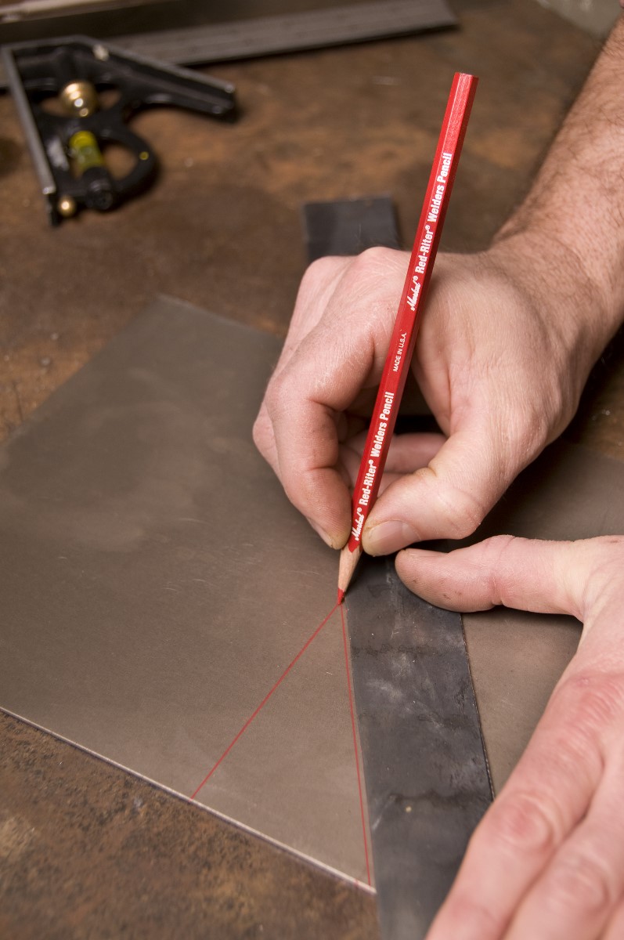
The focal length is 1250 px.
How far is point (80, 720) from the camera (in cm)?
36.3
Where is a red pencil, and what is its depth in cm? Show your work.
Pixel: (406, 320)
Edges: (338, 598), (466, 76)
Apparent size = √((466 − 338)² + (598 − 76)²) = 537 px
True size ≈ 16.5 cm
Distance = focal length × true size ÷ apparent size = 1250 × 16.5 ÷ 537 = 38.4 cm
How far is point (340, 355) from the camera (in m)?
0.395
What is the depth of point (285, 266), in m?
0.521
